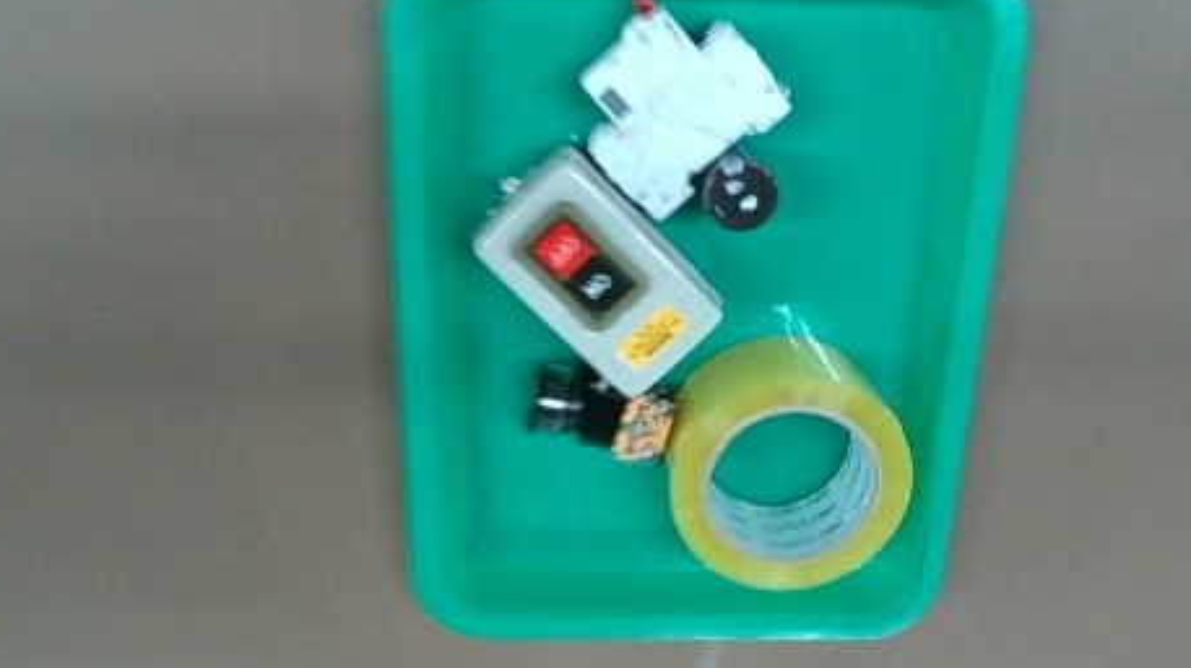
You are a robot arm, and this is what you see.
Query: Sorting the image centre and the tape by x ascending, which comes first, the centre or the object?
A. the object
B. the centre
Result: B. the centre
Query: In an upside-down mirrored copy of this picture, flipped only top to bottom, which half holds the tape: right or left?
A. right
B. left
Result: A. right
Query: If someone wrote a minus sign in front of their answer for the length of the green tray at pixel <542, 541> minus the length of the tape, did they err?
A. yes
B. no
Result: A. yes
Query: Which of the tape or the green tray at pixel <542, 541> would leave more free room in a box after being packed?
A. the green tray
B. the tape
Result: B. the tape
